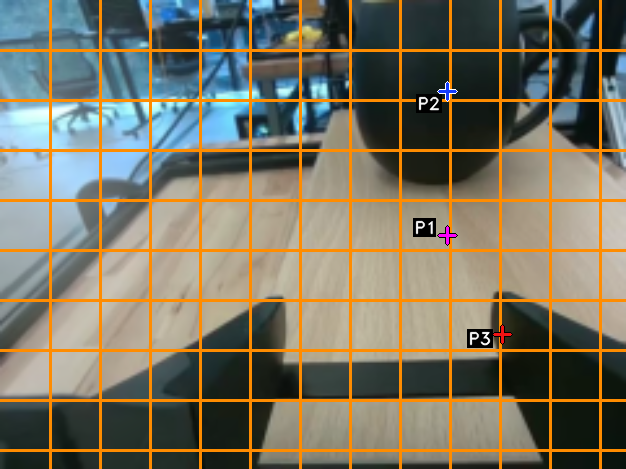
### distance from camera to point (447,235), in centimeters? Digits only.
22.5

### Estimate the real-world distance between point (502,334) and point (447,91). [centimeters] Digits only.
17.2

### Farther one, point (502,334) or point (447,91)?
point (447,91)

